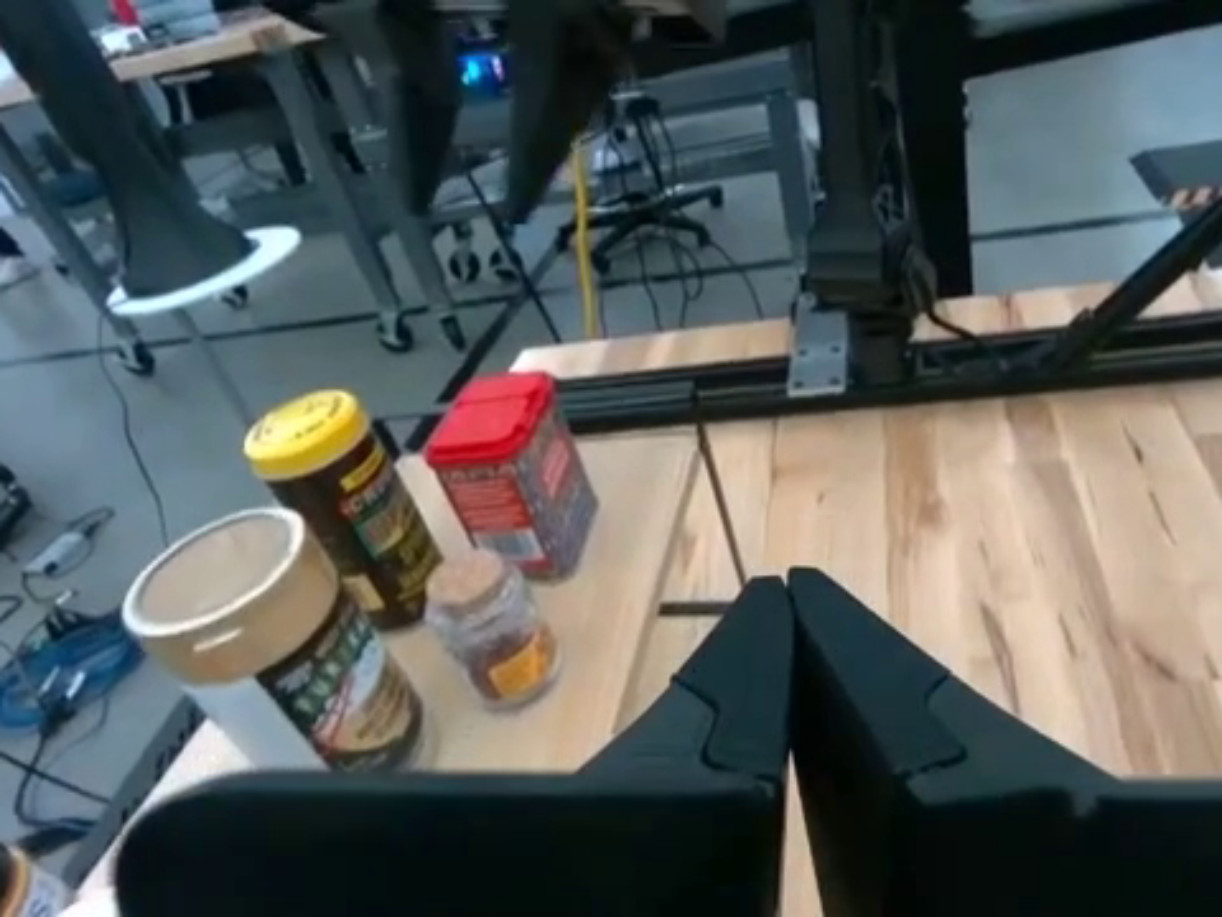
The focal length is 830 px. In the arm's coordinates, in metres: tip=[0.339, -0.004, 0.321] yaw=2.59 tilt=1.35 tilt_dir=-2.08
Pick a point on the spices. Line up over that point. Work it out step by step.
Spices: pixel (383, 551)
Going straight down, the gripper lands: below the picture
Error right in the picture ≈ -0.187 m
Error up in the picture ≈ 0.203 m
Picture right, in the arm's axes = (cos(yaw), sin(yaw)) = (cos(2.59), sin(2.59)) = (-0.852, 0.524)
Picture up, in the arm's axes = (-sin(yaw), cos(yaw)) = (-0.524, -0.852)
Move = error right · picture right + error up · picture up = -0.187 · (-0.852, 0.524) + 0.203 · (-0.524, -0.852) = (0.053, -0.271) m
Goal = tip + move = (0.339, -0.004) + (0.053, -0.271) = (0.392, -0.275) m
Length of the move = √(0.053² + (-0.271)²) = 0.276 m
Lined up before moving (within 0.02 m)? 0.276 ≥ 0.02, so no
